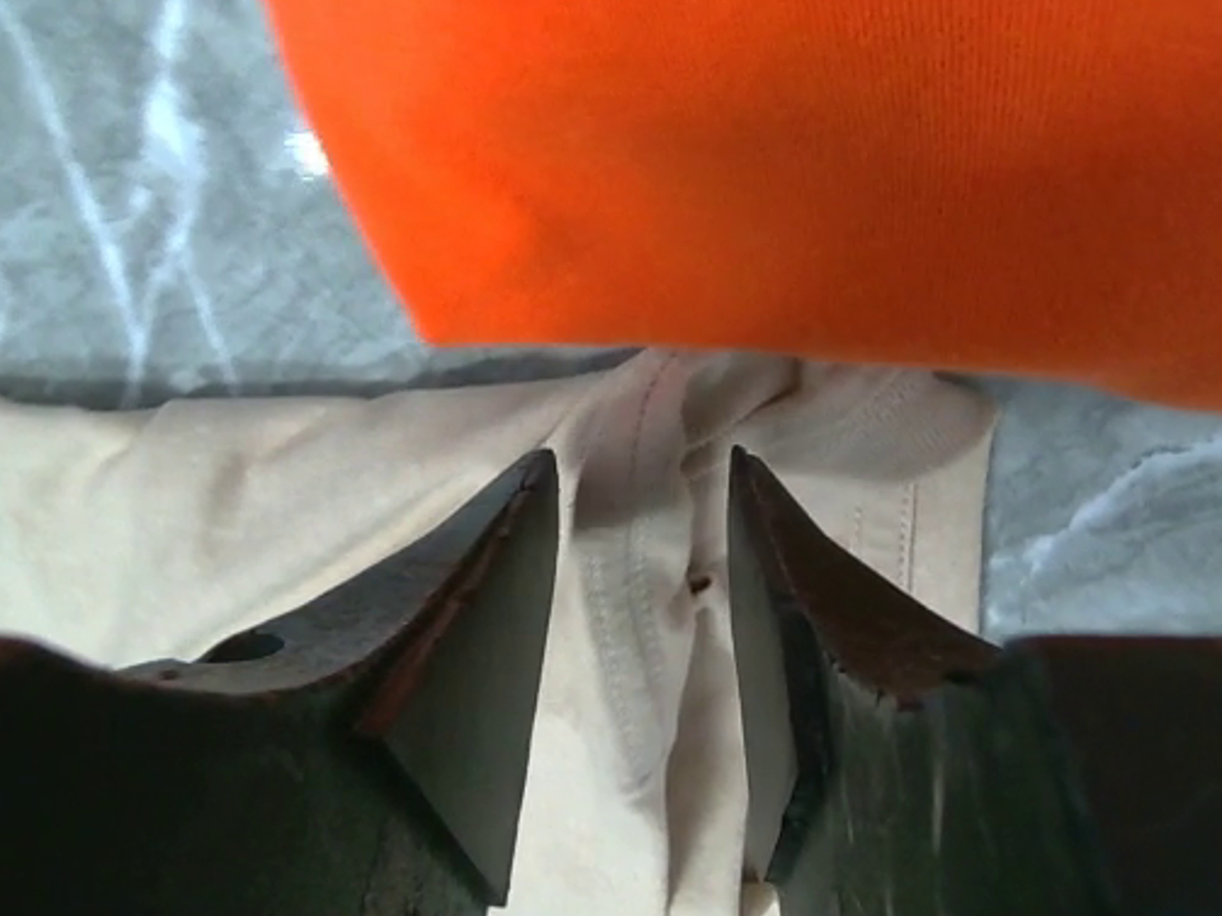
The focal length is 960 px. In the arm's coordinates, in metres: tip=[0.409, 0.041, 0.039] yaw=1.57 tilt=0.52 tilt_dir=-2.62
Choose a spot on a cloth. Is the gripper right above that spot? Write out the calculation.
Cloth: at (149, 533)
Where the gripper would land: (650, 458)
Error right in the picture ≈ -0.109 m
Error up in the picture ≈ -0.035 m
Picture right, in the arm's axes = (cos(yaw), sin(yaw)) = (cos(1.57), sin(1.57)) = (0.001, 1.000)
Picture up, in the arm's axes = (-sin(yaw), cos(yaw)) = (-1.000, 0.001)
Move = error right × picture right + error up × picture up = -0.109 × (0.001, 1.000) + (-0.035) × (-1.000, 0.001) = (0.035, -0.109) m
Goal = tip + move = (0.409, 0.041) + (0.035, -0.109) = (0.444, -0.068) m
Length of the move = √(0.035² + (-0.109)²) = 0.114 m
Lined up (within 0.02 m)? 0.114 ≥ 0.02, so no
